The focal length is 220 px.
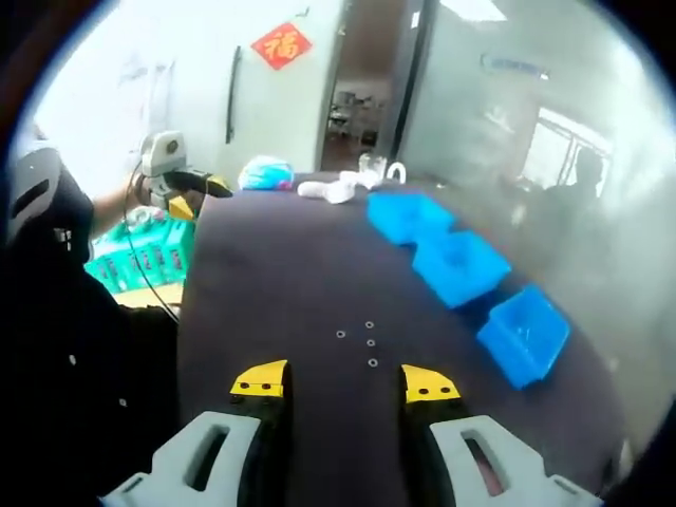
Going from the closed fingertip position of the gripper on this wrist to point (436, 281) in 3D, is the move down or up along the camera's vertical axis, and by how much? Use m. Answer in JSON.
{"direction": "up", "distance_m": 0.023}

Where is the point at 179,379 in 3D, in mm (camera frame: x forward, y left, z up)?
(153, 174, -122)

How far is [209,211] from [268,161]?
20.8 centimetres

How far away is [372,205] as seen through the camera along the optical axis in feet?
1.51

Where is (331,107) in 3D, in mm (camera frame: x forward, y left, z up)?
(1413, 144, 1167)

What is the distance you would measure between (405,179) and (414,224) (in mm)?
456

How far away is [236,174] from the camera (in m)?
1.53

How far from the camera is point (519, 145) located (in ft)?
1.30

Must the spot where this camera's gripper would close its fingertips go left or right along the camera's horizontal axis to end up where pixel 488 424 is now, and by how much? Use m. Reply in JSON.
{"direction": "right", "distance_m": 0.035}

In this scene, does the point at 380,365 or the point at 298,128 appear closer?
the point at 380,365

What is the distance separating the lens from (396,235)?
412 millimetres

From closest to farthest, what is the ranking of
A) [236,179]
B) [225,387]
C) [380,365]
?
1. [225,387]
2. [380,365]
3. [236,179]

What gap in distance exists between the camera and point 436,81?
57.1cm

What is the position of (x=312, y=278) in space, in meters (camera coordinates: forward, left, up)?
(0.310, 0.053, -0.025)

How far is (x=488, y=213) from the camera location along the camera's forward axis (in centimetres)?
54.7

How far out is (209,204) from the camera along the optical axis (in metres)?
0.44

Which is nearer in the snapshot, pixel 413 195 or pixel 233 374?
pixel 233 374

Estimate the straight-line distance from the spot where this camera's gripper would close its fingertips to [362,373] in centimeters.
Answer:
10.2

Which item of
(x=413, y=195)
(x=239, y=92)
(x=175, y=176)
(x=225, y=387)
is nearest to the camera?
(x=225, y=387)

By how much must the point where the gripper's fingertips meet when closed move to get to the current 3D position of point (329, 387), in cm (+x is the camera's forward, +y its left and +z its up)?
(6.5, 3.2, -6.8)

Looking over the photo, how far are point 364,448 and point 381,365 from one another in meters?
0.09

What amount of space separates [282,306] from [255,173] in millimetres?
405

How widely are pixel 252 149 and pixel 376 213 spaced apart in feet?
4.91

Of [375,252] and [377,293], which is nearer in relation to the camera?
[377,293]

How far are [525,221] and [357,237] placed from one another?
0.44 meters

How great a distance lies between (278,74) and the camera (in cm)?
113.4

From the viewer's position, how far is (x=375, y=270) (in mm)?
345
